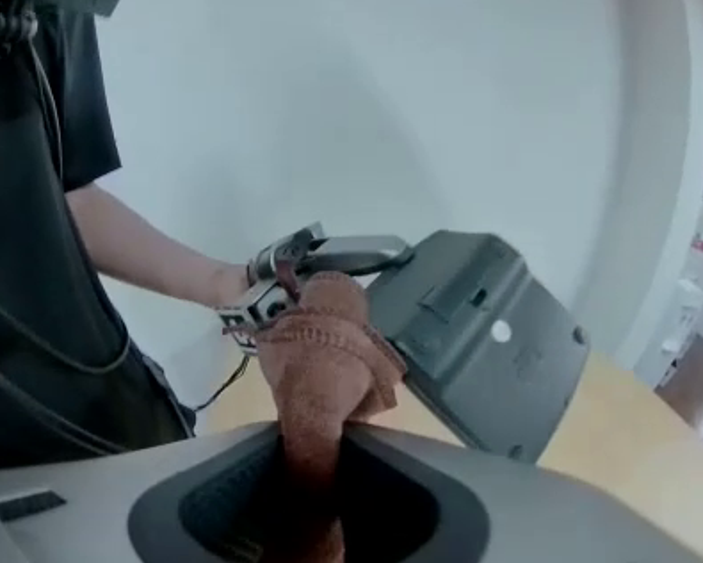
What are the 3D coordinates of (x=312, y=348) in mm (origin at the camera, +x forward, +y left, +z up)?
(97, 14, -25)

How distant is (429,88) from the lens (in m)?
0.56

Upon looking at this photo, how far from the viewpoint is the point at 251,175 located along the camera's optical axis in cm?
54.6

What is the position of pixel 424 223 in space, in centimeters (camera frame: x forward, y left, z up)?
(70.1, -19.6, 15.4)

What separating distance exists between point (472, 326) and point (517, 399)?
4.9 centimetres

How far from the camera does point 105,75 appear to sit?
1.167ft

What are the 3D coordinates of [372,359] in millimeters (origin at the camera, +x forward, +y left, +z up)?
(104, -9, -31)

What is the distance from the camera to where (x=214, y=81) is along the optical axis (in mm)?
443

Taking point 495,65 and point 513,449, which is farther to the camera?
point 495,65

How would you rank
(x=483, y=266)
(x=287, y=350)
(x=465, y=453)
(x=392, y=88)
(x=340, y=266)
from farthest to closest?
(x=392, y=88) > (x=340, y=266) > (x=483, y=266) > (x=287, y=350) > (x=465, y=453)

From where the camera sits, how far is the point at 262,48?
0.44 m

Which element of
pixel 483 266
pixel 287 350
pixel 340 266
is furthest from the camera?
pixel 340 266

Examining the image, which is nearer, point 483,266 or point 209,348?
point 483,266

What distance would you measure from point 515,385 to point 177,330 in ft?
2.26

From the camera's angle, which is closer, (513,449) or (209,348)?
(513,449)

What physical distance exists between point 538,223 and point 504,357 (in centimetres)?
89.2

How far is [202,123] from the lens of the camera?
47.3cm

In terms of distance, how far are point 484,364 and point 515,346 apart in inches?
0.94

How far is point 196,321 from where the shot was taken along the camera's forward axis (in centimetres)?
58.3

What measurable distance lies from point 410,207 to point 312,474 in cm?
66.4

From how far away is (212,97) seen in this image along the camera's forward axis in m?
0.46

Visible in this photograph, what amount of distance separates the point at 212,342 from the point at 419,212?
0.63m

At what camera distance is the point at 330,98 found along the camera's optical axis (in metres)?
0.52
